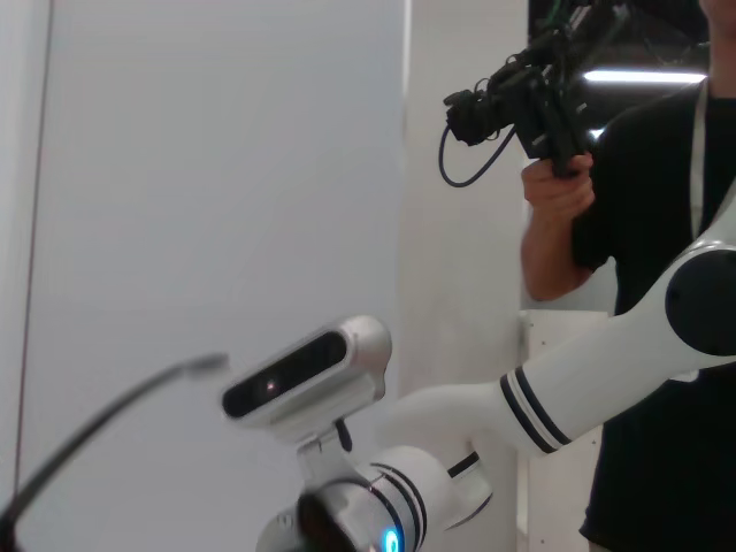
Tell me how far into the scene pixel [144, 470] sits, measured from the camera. ~722 millimetres
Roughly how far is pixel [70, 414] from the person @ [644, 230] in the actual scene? ~690 millimetres
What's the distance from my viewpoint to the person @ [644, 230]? ~866 millimetres
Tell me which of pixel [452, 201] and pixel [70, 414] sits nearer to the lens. pixel [70, 414]
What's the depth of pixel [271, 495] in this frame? ~716 millimetres
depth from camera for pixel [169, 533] ~717 millimetres
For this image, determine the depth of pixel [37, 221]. ~744 millimetres
